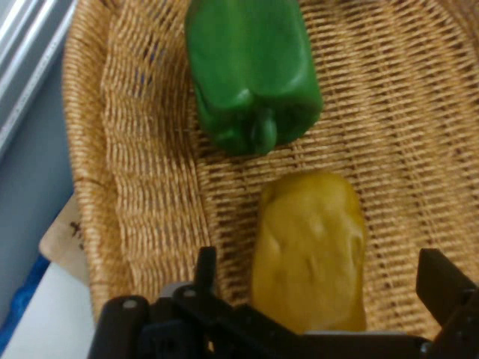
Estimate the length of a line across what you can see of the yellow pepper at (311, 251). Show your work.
Physical span ≈ 5.1 cm
Edges: (255, 251), (365, 252)
Apparent span = sqrt((365 - 255)^2 + (252 - 251)^2) = 110 px
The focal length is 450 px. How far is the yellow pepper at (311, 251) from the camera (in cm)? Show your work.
Depth = focal length * physical span / apparent span = 450 * 5.1 / 110 = 20.9 cm
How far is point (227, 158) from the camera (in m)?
0.274
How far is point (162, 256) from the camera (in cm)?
24.5
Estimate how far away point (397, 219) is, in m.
0.255
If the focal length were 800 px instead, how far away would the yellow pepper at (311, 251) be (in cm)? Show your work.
Depth = focal length * physical span / apparent span = 800 * 5.1 / 110 = 37.1 cm
